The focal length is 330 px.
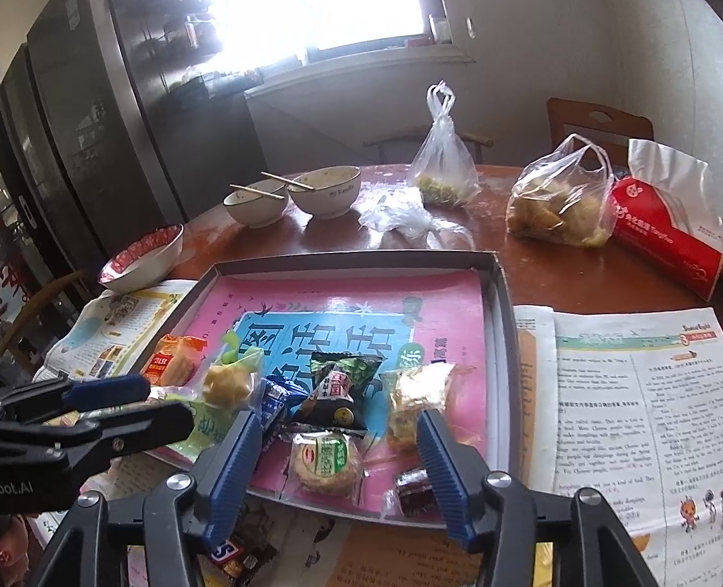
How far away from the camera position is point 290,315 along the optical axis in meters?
0.301

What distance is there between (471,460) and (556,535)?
0.117 feet

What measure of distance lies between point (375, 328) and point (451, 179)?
28.2cm

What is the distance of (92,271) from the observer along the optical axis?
1115 mm

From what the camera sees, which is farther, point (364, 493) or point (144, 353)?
point (144, 353)

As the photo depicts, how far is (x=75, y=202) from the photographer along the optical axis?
34.16 inches

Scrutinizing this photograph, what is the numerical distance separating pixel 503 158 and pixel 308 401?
4.102 ft

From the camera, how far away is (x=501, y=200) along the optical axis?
1.515 ft

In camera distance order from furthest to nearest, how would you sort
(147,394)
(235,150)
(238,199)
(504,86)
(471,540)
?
(235,150)
(504,86)
(238,199)
(147,394)
(471,540)

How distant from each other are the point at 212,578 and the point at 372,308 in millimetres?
245

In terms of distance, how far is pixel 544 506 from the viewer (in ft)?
0.210

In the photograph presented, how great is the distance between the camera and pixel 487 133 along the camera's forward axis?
108.1cm

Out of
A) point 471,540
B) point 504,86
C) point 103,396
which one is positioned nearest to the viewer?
point 471,540

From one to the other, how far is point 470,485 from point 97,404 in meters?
0.200

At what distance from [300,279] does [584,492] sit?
313mm

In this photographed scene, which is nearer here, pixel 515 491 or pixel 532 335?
pixel 515 491

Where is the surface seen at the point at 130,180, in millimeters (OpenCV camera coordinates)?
(-681, -367, 765)

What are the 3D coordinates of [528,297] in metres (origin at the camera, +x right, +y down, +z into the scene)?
(0.159, 0.000, 0.283)

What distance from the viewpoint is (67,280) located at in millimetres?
810

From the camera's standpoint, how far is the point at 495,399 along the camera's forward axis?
19.2cm

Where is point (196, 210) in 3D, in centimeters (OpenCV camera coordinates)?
(-53.3, -28.7, 96.0)

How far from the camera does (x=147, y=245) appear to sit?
1.678 ft

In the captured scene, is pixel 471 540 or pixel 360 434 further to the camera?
pixel 360 434
